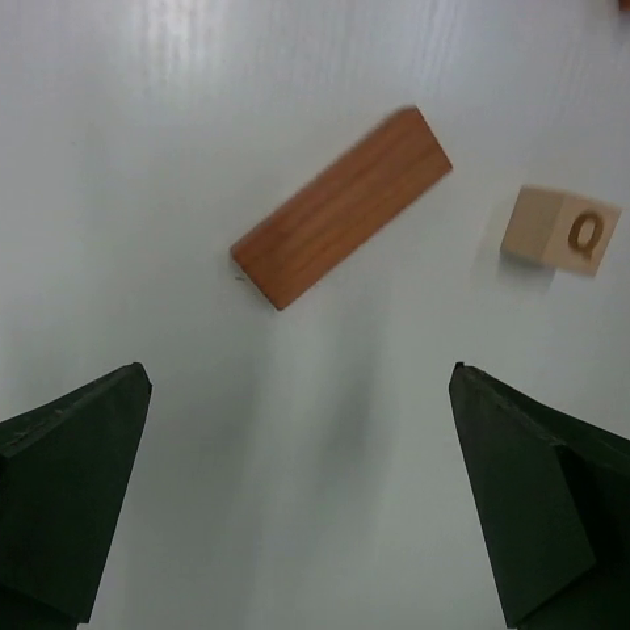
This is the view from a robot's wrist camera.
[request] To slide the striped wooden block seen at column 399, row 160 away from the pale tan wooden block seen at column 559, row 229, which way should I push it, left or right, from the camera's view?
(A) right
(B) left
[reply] B
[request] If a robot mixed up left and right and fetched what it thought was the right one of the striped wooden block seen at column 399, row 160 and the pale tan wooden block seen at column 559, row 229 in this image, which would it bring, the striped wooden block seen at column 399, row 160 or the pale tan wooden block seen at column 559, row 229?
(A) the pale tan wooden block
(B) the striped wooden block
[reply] B
